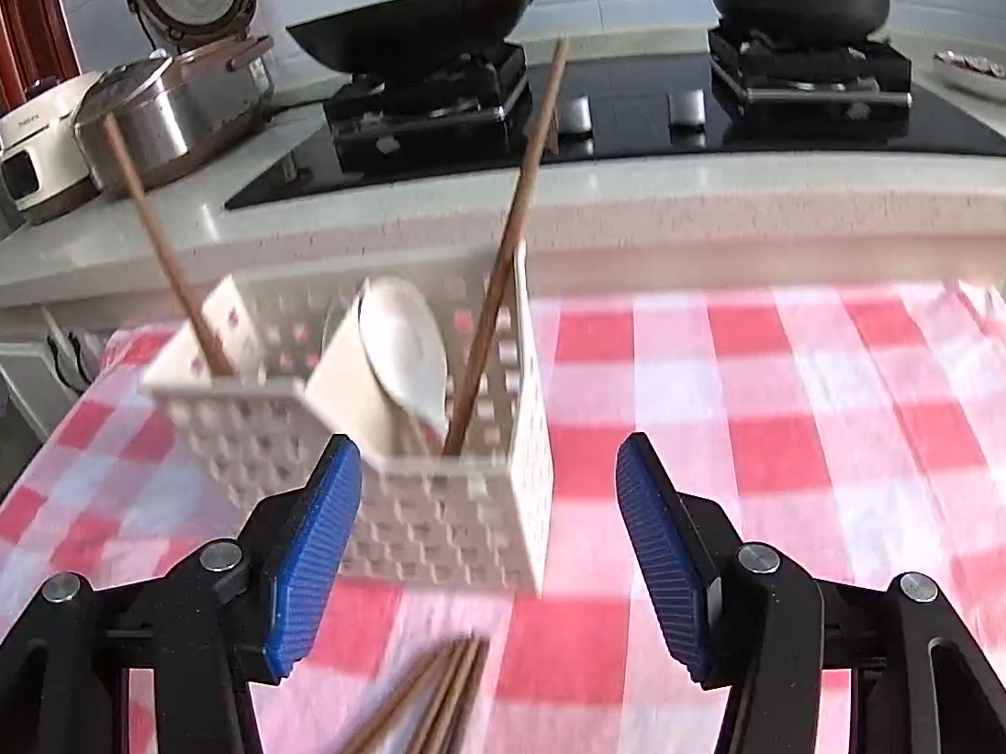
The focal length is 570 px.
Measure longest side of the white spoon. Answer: 7.2 centimeters.
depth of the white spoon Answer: 24.6 centimeters.
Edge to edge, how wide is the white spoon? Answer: 3.4 centimeters.
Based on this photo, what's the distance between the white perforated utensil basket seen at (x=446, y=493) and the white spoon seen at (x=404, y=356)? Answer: 7.0 centimeters.
